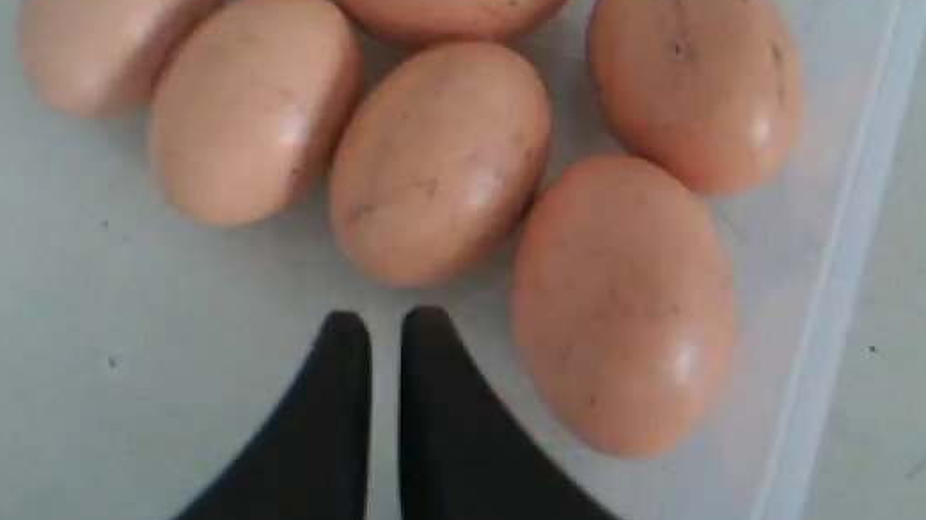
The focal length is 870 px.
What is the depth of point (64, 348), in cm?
21.3
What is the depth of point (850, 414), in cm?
18.7
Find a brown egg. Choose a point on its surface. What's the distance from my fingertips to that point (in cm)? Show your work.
Where the fingertips would meet: at (385, 372), depth ≈ 12.0 cm
Brown egg: at (694, 52), depth ≈ 17.5 cm
Ahead = object depth - fingertip depth = 17.5 - 12.0 = 5.5 cm
Right of the fingertips ≈ 6.1 cm
Down from the fingertips ≈ -4.9 cm
Total distance = sqrt(ahead^2 + right^2 + down^2) = sqrt(5.5^2 + 6.1^2 + (-4.9)^2) = 9.6 cm
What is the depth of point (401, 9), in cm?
19.0
